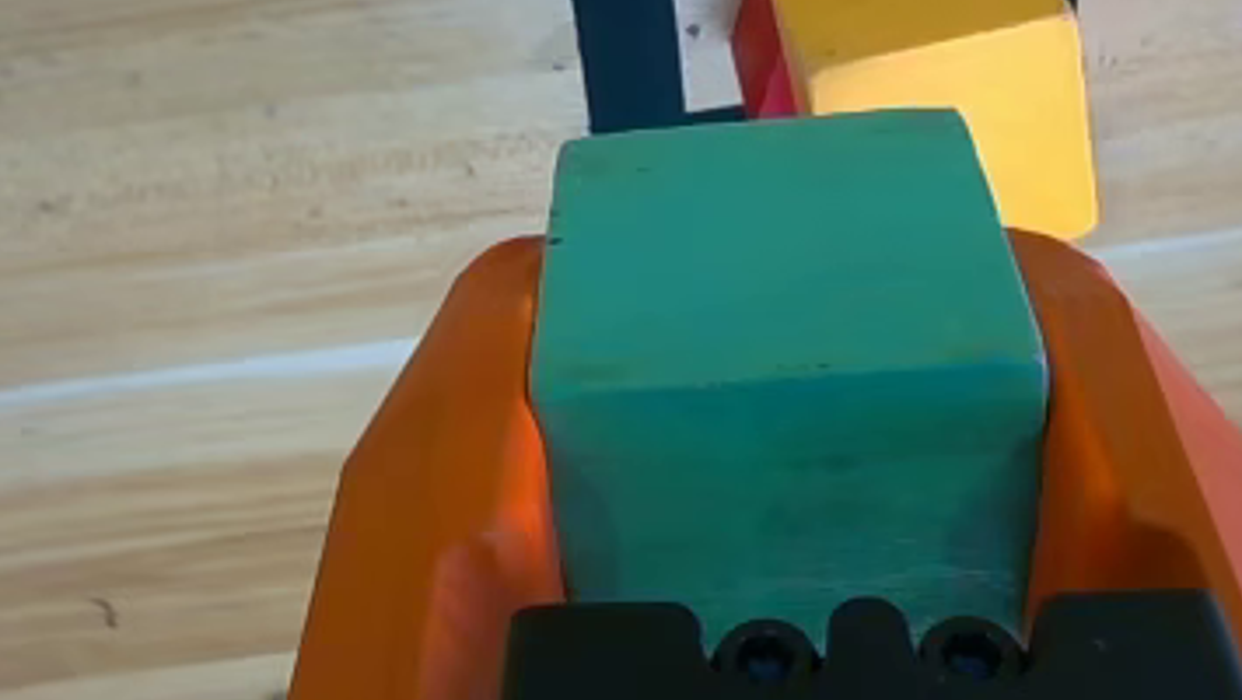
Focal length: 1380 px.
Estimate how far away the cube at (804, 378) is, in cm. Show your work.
Real span ≈ 4.2 cm
Endpoints: (533, 392), (1046, 366)
Span in pixels = √((1046 - 533)² + (392 - 366)²) = 514 px
Distance = focal length · real span / span in pixels = 1380 · 4.2 / 514 = 11.3 cm
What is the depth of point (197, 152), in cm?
28.1
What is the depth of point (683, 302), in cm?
11.9
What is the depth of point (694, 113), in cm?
28.6
